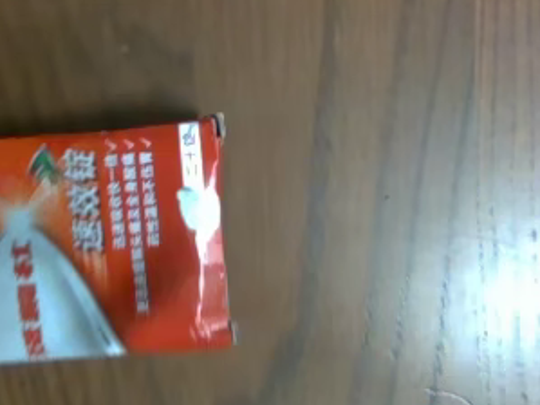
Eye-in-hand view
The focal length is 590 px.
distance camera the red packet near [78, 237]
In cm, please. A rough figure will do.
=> 16 cm.
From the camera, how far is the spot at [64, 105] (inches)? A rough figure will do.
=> 8 in.
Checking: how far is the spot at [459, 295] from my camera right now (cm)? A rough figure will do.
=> 22 cm.
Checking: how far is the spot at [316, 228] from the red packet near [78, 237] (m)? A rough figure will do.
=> 0.08 m.
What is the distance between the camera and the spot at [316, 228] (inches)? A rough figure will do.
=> 8 in.
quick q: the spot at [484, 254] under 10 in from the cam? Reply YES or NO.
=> YES.
